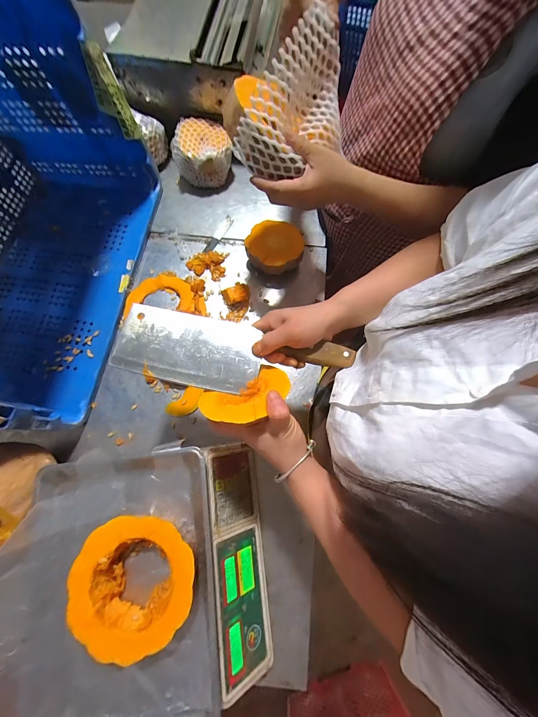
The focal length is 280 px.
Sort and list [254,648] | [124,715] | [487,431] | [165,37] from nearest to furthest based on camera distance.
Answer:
[487,431] < [124,715] < [254,648] < [165,37]

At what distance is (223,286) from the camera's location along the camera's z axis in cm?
62.0

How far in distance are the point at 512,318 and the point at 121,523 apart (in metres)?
0.456

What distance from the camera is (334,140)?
15.38 inches

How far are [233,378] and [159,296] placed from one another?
14.30 inches

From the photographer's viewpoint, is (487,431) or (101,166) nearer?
(487,431)

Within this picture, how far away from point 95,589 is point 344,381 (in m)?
0.406

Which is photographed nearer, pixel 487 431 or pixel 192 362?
pixel 487 431

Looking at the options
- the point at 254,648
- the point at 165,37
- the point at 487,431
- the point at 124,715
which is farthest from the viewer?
the point at 165,37

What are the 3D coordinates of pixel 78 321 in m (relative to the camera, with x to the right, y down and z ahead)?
(-0.397, -0.077, 0.586)

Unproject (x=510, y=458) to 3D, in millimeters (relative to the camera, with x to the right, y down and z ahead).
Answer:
(136, 57, 158)

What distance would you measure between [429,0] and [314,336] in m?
0.463

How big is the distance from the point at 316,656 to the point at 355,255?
64.28 inches

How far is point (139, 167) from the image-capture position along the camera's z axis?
2.085 ft

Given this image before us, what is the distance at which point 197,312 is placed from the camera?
23.30 inches

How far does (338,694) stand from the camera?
38.47 inches

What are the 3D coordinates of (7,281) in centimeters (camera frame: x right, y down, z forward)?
(-58.9, -17.3, 63.3)

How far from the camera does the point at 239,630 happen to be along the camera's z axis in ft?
1.335

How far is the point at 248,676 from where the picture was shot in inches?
15.73

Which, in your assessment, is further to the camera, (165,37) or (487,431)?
(165,37)

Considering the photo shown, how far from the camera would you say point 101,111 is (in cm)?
52.6

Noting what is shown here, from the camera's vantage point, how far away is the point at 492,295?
0.185m

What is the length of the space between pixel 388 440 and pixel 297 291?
1.549 ft
